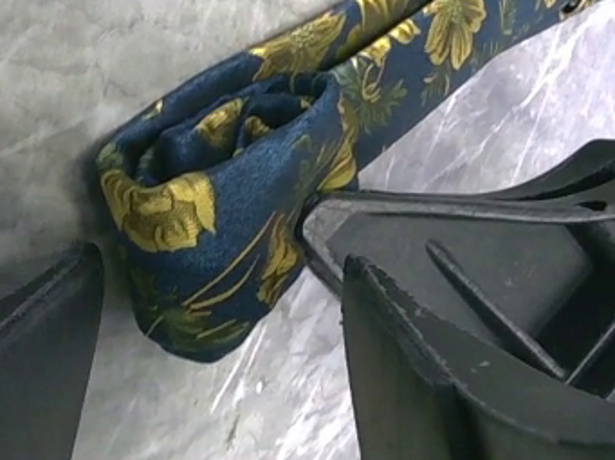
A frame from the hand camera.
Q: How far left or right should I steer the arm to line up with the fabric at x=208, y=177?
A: 0.001 m left
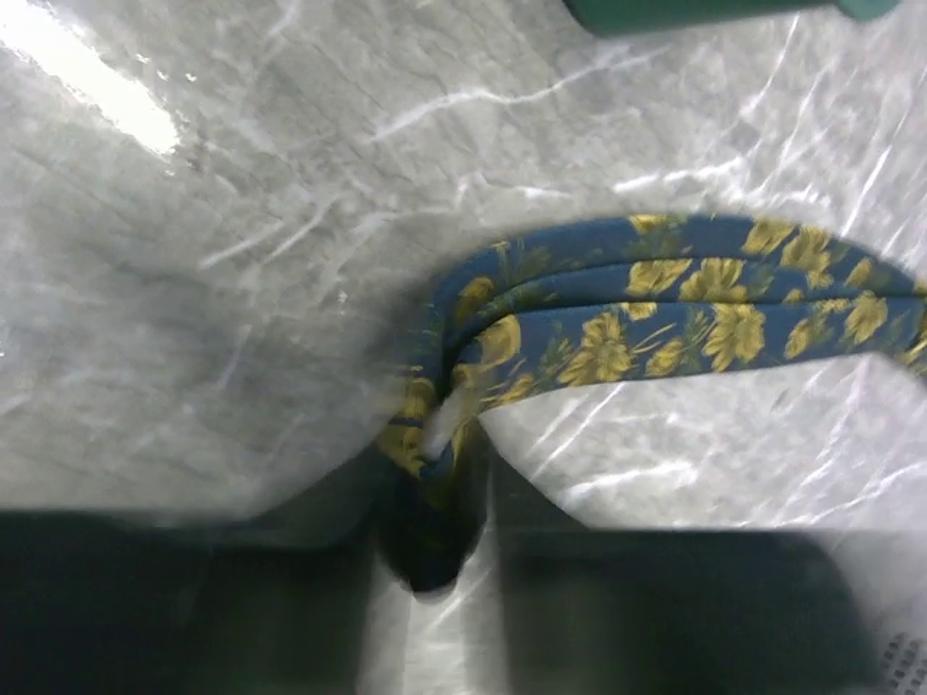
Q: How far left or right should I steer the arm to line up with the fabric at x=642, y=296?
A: 0.078 m right
